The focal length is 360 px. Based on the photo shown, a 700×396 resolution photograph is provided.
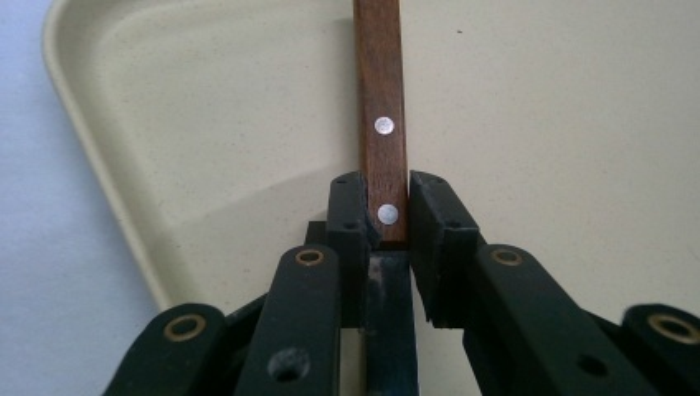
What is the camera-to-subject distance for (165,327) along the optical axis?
58 millimetres

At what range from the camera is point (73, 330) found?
8.7 cm

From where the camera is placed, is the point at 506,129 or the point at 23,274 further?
the point at 506,129

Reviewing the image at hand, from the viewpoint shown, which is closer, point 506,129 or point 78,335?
point 78,335

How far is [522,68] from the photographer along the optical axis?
16.2 cm

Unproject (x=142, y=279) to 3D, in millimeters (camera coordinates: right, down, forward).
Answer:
(-55, 22, 95)

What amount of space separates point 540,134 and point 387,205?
95 millimetres

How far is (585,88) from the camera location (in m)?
0.17

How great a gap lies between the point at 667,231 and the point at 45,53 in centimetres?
23.6

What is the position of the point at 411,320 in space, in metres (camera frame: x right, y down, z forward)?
(0.016, 0.032, 0.092)

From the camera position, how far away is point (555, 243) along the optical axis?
0.14m

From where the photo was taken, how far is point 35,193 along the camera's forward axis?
9.4cm

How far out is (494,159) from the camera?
0.14 m

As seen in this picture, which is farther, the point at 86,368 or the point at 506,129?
the point at 506,129

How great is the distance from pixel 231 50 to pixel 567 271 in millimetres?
146

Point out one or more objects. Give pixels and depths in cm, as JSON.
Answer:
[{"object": "wooden handle", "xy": [380, 106], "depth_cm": 10.3}]

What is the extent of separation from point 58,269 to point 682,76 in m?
0.29

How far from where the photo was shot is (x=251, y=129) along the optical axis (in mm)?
116
